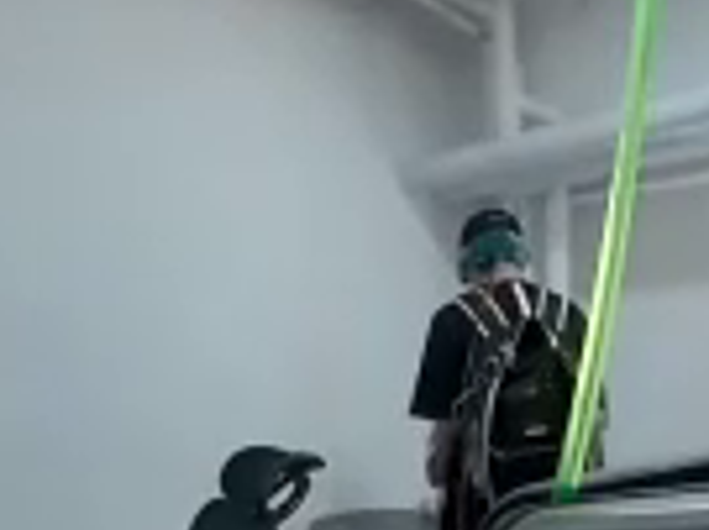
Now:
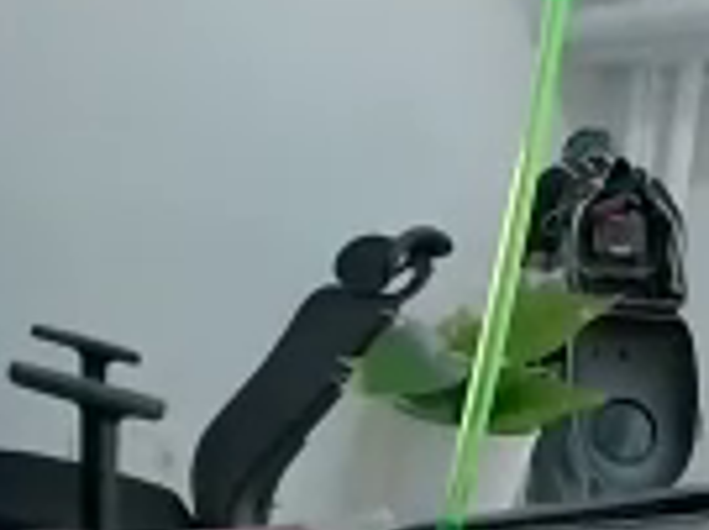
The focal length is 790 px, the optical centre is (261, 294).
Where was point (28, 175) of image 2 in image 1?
out of view
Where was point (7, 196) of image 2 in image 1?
out of view
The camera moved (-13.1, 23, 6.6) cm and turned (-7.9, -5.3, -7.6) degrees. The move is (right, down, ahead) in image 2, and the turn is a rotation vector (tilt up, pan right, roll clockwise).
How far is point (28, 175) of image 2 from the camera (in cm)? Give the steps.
In image 1: out of view, so can't triangulate
Estimated depth ≈ 187.5 cm
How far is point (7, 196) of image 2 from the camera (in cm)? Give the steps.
In image 1: out of view, so can't triangulate
Estimated depth ≈ 185.0 cm
